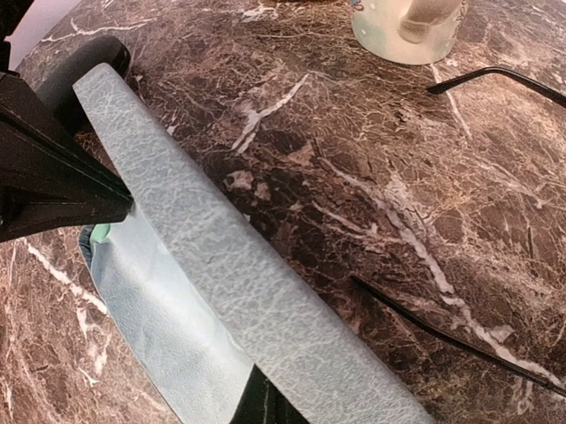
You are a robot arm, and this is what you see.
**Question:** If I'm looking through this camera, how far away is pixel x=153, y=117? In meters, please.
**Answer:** 0.079 meters

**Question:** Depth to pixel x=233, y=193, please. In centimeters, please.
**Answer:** 16.1 centimeters

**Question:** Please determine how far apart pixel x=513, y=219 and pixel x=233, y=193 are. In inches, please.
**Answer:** 6.0 inches

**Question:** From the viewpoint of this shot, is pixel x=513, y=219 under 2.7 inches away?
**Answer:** No

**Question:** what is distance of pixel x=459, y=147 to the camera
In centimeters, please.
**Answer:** 14.3 centimeters

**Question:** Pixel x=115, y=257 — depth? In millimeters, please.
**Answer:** 148 millimeters

